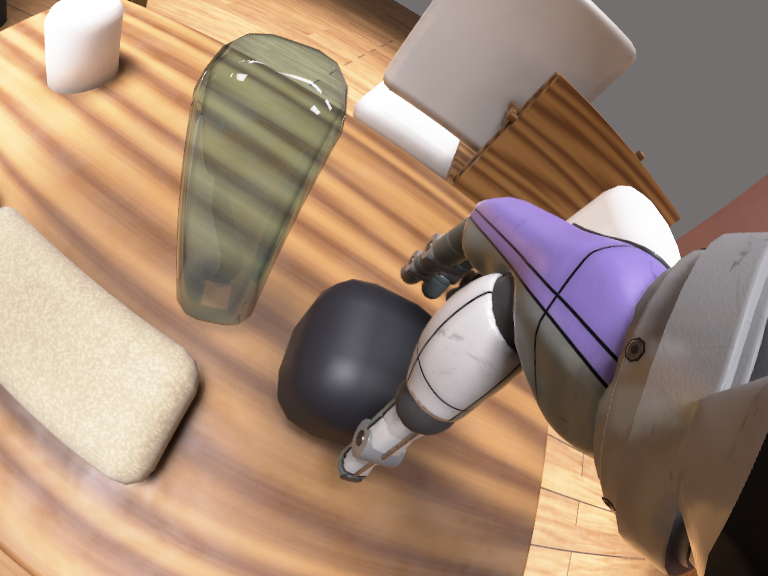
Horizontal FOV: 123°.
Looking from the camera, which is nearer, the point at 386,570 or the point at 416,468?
the point at 386,570

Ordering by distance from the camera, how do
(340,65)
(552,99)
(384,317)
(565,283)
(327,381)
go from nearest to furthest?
(565,283) → (327,381) → (384,317) → (552,99) → (340,65)

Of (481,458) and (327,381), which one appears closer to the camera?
(327,381)

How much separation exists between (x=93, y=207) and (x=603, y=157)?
93.3cm

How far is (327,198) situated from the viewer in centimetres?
32.8

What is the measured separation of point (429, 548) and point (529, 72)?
3.069ft

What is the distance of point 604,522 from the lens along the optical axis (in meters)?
1.354

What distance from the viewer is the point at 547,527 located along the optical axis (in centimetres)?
118.2

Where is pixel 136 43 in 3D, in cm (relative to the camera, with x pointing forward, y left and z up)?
(29.7, 31.1, 30.8)

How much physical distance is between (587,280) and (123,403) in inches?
7.69

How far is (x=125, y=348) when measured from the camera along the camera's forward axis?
151mm

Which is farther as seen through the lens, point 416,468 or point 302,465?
point 416,468

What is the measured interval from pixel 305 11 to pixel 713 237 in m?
4.648

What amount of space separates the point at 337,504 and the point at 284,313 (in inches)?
5.50

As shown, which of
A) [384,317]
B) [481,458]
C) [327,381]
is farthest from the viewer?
[481,458]

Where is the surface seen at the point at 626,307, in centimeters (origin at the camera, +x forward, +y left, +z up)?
(5.3, -4.3, -0.3)

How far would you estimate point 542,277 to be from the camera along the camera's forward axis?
73mm

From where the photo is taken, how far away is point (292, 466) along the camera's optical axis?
204 millimetres

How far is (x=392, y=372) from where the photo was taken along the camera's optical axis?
169 mm

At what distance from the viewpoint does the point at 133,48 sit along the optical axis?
291 millimetres

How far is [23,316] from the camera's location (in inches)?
4.80

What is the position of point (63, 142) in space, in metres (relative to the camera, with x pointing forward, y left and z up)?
(0.206, 0.284, 0.129)

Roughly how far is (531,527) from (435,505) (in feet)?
0.393
